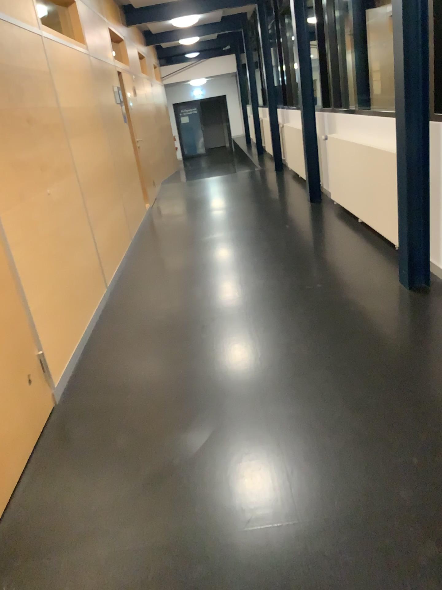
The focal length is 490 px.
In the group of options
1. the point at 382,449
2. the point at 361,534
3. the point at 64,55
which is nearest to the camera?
the point at 361,534

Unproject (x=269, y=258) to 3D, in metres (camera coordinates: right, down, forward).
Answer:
(0.45, -0.28, 4.49)

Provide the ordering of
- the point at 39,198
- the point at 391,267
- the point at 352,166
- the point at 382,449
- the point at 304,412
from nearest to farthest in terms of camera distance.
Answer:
1. the point at 382,449
2. the point at 304,412
3. the point at 39,198
4. the point at 391,267
5. the point at 352,166

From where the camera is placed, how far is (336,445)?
6.77ft

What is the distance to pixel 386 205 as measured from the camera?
4.12 m

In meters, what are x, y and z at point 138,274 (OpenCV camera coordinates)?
(-0.78, -0.14, 4.68)

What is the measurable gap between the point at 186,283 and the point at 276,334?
136 centimetres

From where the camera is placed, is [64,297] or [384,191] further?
[384,191]

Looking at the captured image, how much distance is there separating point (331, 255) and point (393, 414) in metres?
2.25

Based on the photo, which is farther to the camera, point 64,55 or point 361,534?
point 64,55

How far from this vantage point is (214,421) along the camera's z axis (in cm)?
235

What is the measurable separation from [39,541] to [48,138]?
100 inches

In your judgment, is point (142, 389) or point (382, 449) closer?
point (382, 449)

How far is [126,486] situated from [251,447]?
1.79 ft

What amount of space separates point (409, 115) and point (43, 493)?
2.92 metres

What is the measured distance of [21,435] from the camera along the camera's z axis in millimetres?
2205

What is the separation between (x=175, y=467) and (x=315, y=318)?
1490 millimetres

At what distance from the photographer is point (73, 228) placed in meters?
3.55

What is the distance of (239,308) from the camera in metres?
3.55

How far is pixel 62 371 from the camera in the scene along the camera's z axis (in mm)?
2939

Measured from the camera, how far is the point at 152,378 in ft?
9.27

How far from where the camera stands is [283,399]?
8.00 feet

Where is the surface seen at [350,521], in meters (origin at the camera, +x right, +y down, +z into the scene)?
(0.45, 0.80, 1.70)
